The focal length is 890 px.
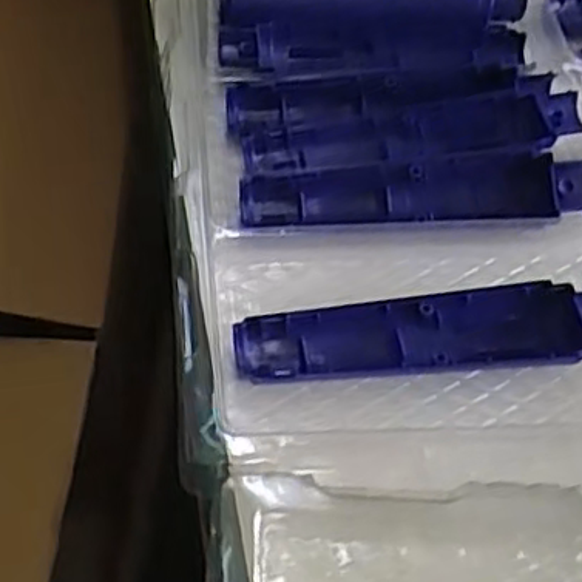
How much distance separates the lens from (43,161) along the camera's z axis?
37.43 inches

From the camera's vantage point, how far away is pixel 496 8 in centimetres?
52.1

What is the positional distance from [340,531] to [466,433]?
7.4 cm

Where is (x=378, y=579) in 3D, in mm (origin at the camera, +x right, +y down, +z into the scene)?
(32, 109, 354)

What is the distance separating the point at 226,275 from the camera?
42.7 centimetres

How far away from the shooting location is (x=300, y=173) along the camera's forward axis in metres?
0.44

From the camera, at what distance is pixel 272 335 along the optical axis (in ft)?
1.31

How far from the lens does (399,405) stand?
1.312 feet

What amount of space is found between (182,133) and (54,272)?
617 mm

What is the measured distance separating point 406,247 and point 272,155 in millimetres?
83

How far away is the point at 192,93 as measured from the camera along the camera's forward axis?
18.49 inches

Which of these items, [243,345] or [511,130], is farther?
[511,130]

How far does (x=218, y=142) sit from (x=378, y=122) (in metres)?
0.08

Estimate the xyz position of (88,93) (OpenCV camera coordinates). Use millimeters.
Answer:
(-208, -204, 893)

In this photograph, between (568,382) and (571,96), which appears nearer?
(568,382)

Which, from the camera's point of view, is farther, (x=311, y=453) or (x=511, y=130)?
(x=511, y=130)

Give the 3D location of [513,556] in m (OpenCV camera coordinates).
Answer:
(0.083, 0.101, 0.364)

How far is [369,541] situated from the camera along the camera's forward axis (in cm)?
35.9

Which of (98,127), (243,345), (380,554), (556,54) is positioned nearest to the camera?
(380,554)

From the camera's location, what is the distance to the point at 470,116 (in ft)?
1.55

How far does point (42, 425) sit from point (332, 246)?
0.21 m

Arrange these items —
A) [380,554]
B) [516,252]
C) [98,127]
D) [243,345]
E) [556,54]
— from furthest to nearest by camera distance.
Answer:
[98,127]
[556,54]
[516,252]
[243,345]
[380,554]

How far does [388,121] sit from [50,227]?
24.73 inches
